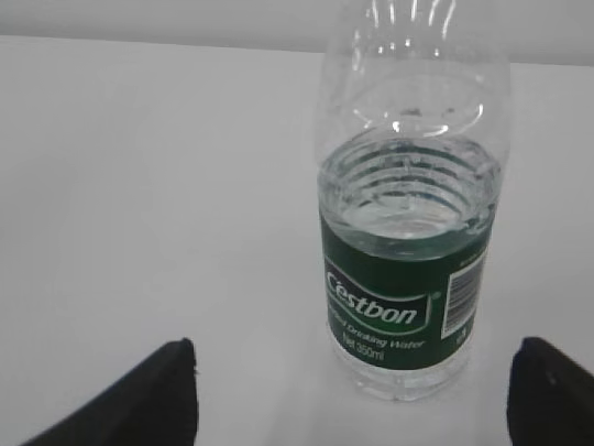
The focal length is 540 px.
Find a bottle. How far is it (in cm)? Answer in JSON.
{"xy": [414, 112], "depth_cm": 38.9}
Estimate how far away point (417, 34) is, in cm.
46.8
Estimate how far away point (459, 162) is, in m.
0.15
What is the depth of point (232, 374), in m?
0.22
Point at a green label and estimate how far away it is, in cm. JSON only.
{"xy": [399, 314], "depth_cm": 17.2}
